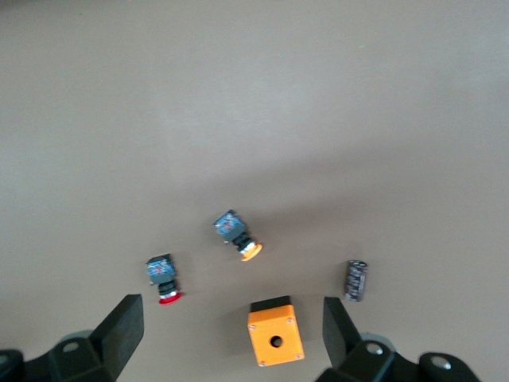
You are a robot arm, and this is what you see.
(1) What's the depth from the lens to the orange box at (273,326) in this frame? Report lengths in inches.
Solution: 18.7
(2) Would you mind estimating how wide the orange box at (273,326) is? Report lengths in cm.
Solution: 7.5
